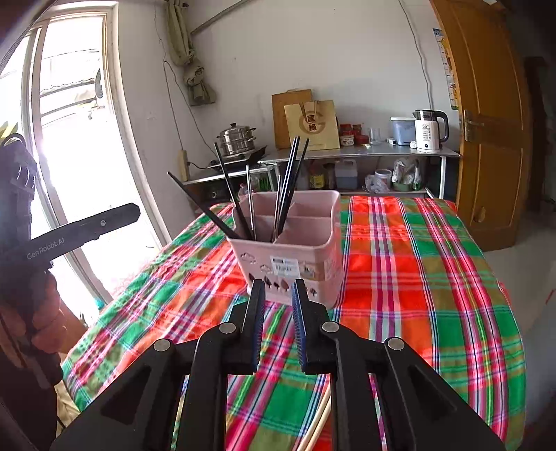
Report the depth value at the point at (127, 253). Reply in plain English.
Maybe 203.4 centimeters.
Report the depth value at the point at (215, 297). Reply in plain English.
Maybe 34.4 centimeters.
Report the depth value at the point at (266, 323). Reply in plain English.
Maybe 28.4 centimeters.
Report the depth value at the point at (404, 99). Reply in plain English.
Maybe 108.4 centimeters.
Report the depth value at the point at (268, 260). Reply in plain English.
Maybe 28.0 centimeters.
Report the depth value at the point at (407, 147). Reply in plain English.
Maybe 103.3 centimeters.
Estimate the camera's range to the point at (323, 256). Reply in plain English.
Maybe 24.1 centimeters.
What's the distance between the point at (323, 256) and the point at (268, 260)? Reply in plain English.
I get 7.5 centimeters.
